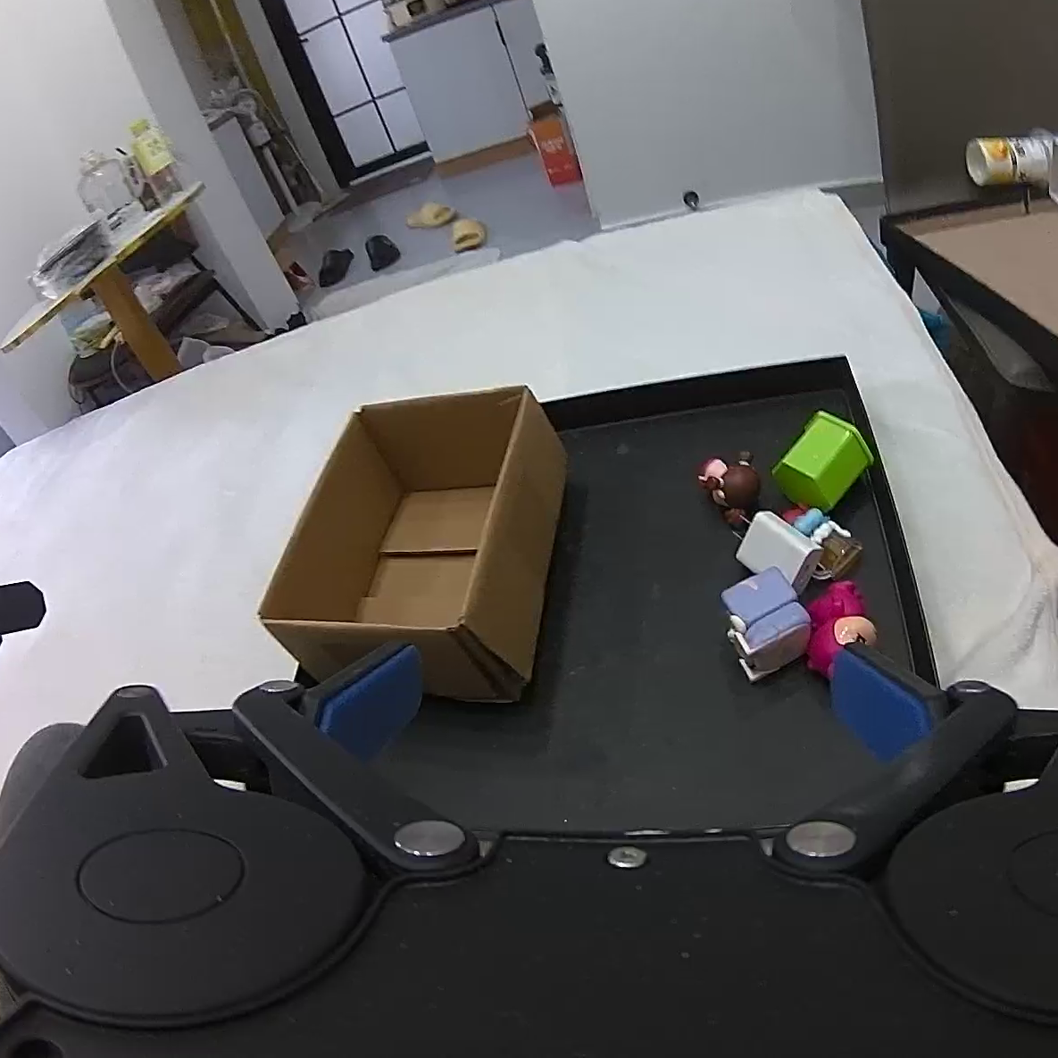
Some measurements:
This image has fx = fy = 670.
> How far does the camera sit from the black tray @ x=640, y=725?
The black tray @ x=640, y=725 sits about 37.5 centimeters away.
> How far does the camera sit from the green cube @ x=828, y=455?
The green cube @ x=828, y=455 sits about 41.7 centimeters away.
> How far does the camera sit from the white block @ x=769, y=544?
The white block @ x=769, y=544 sits about 40.8 centimeters away.
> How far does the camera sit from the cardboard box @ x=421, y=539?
The cardboard box @ x=421, y=539 sits about 50.2 centimeters away.
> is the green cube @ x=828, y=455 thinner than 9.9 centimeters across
Yep.
